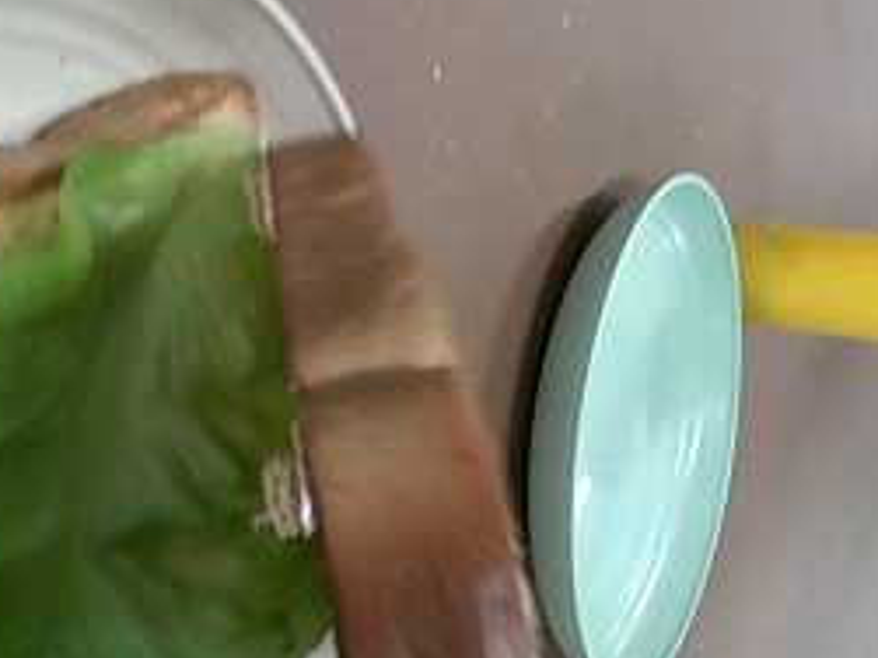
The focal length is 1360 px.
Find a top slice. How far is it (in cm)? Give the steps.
Position in the image: (425, 575)
Opposite edges: (337, 620), (526, 587)
Size in the image = √((526 - 337)² + (620 - 587)²) = 192 px
Real size ≈ 2.0 cm
Depth = focal length · real size / size in the image = 1360 · 2.0 / 192 = 14.2 cm
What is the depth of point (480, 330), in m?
0.44
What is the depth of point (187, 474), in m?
0.21
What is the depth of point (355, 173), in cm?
20.5
